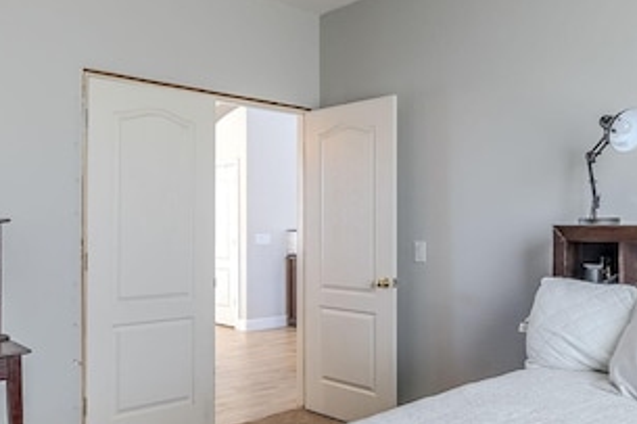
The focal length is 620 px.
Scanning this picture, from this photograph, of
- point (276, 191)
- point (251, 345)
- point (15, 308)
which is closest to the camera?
point (15, 308)

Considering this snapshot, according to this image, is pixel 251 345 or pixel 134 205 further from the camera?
pixel 251 345

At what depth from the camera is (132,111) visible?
3.37 meters

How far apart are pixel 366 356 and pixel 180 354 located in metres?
1.10

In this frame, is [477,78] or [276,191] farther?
[276,191]

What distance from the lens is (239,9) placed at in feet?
12.6

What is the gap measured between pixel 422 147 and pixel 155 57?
1.60 m

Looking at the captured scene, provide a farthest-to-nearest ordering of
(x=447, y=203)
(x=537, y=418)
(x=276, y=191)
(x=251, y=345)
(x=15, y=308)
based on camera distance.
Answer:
1. (x=276, y=191)
2. (x=251, y=345)
3. (x=447, y=203)
4. (x=15, y=308)
5. (x=537, y=418)

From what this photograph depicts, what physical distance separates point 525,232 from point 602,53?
902 millimetres

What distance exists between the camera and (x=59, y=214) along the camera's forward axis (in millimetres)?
3083

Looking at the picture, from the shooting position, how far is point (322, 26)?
430 cm

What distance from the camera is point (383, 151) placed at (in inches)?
143

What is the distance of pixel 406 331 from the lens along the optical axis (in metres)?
3.70

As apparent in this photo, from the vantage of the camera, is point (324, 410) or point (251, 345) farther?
point (251, 345)

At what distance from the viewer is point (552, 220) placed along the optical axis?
9.86 ft

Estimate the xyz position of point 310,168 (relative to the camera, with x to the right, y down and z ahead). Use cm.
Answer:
(-6, -28, 411)

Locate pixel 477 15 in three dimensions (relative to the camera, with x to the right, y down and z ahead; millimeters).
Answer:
(851, -1047, 3382)

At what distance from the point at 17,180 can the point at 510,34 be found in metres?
2.55

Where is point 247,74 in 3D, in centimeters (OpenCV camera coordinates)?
(-44, -85, 388)

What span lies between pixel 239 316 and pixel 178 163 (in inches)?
169

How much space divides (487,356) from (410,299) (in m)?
0.59

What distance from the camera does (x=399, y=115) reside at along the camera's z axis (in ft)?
12.4

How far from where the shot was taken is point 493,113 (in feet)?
10.8
